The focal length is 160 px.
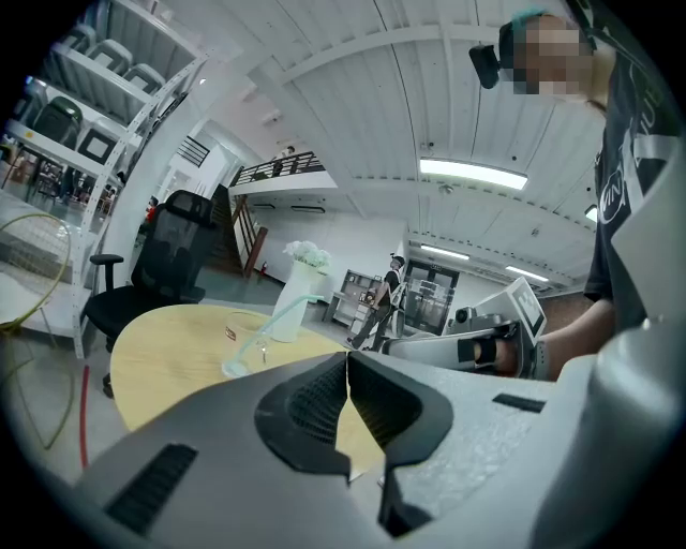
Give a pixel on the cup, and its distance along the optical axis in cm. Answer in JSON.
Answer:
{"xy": [243, 359], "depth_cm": 21.8}

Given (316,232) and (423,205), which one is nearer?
(423,205)

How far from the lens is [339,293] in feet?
12.128

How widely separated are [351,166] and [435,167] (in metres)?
1.561

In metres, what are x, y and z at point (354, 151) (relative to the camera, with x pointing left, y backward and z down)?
(-0.163, -2.172, -1.891)

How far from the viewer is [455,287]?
456.8cm

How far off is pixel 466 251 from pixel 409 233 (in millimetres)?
1562

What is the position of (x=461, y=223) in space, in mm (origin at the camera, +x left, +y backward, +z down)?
(-2409, -2824, -1022)

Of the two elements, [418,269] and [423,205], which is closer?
[423,205]

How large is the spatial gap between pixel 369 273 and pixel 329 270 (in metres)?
1.006

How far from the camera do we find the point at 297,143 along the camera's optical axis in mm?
5118

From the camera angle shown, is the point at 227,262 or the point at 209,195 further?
the point at 227,262

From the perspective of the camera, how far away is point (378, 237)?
12.265 feet

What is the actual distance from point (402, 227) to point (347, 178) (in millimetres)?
1687

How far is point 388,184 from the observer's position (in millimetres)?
2538

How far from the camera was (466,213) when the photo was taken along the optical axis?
2.465 meters

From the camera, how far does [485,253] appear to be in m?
3.283

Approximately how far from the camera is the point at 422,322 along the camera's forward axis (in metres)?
4.809
